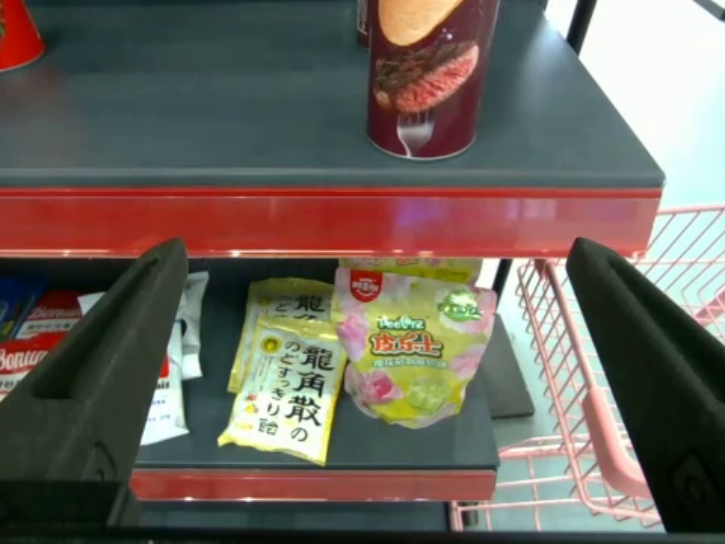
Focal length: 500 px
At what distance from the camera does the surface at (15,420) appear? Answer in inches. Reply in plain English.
The surface at (15,420) sits 2.8 inches from the camera.
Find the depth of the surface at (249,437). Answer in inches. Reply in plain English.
The camera's distance to the surface at (249,437) comes out to 22.6 inches.
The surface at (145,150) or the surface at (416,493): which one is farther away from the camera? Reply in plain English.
Of the two, the surface at (145,150) and the surface at (416,493), the farther is the surface at (416,493).
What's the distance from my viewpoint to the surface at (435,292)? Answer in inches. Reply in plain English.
The depth of the surface at (435,292) is 20.4 inches.
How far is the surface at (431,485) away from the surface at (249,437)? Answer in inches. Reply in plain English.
As the crow flies, the surface at (431,485) to the surface at (249,437) is 8.7 inches.
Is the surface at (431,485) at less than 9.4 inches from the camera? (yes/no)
No.
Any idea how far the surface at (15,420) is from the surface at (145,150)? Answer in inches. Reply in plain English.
Straight-line distance, the surface at (15,420) to the surface at (145,150): 9.7 inches.
